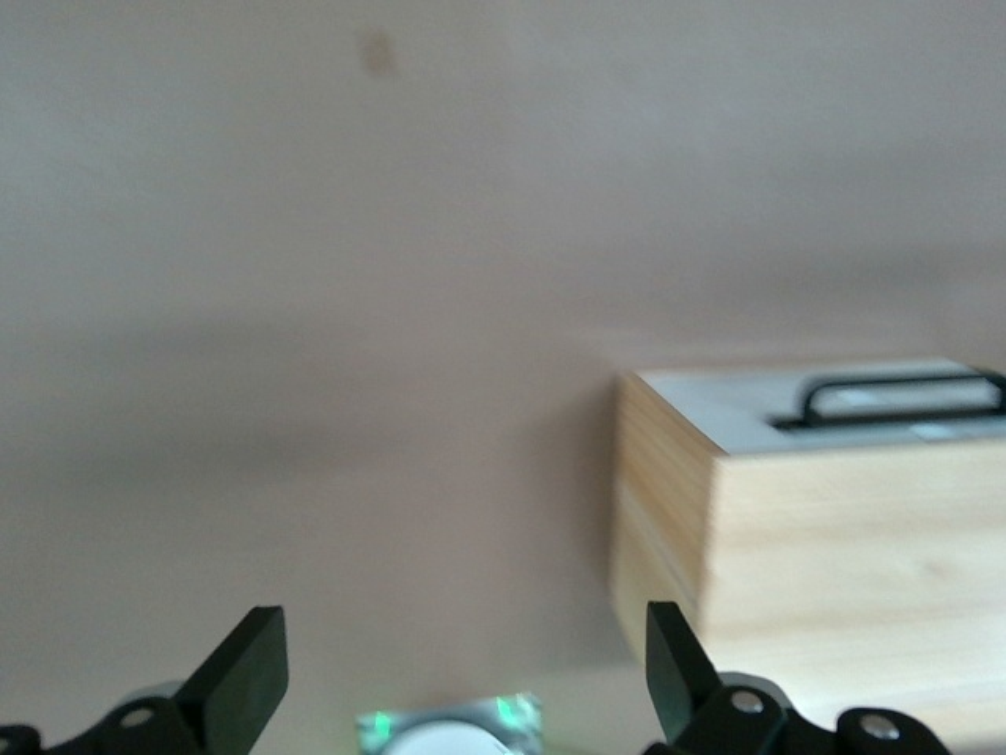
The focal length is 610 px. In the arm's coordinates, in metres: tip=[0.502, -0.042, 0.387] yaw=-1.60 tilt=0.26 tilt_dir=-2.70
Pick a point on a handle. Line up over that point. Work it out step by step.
Handle: at (811, 417)
Going straight down, the gripper lands at: (443, 317)
Gap right in the image ≈ 0.255 m
Gap up in the image ≈ -0.049 m
Image right, in the arm's axes = (cos(yaw), sin(yaw)) = (cos(-1.60), sin(-1.60)) = (-0.029, -1.000)
Image up, in the arm's axes = (-sin(yaw), cos(yaw)) = (1.000, -0.029)
Move = gap right · image right + gap up · image up = 0.255 · (-0.029, -1.000) + (-0.049) · (1.000, -0.029) = (-0.056, -0.254) m
New position = tip + move = (0.502, -0.042) + (-0.056, -0.254) = (0.446, -0.296) m
Length of the move = √((-0.056)² + (-0.254)²) = 0.260 m
Lined up before moving (within 0.02 m)? 0.260 ≥ 0.02, so no
